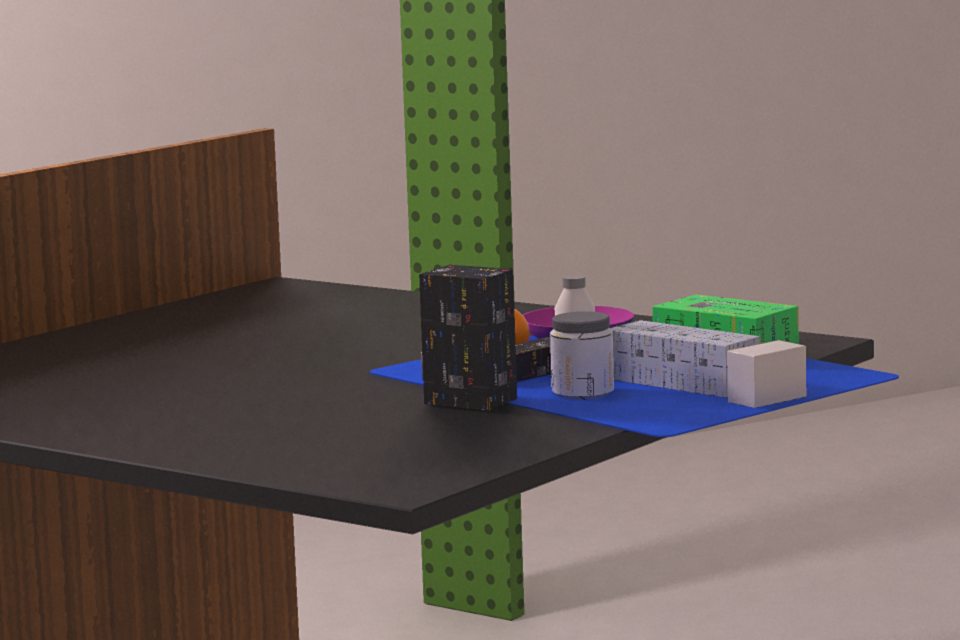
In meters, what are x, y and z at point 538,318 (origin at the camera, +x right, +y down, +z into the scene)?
(0.082, -0.002, 3.668)

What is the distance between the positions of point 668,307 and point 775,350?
0.314 meters

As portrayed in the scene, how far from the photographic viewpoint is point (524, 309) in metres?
3.886

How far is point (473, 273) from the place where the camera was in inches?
127.32

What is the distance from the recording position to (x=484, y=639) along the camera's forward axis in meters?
4.865

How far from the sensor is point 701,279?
633.9 cm

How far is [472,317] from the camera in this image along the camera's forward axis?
10.548 feet

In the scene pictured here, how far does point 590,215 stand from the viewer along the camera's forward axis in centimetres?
614.9

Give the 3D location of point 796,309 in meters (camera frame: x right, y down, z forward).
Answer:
(0.422, -0.014, 3.477)

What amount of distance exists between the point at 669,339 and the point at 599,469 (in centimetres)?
279.8

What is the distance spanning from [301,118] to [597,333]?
8.429 feet

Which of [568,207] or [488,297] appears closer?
[488,297]

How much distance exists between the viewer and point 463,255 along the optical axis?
488.1cm

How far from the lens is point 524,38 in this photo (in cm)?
598.5

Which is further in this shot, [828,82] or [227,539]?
[828,82]

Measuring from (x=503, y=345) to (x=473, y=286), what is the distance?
0.304ft
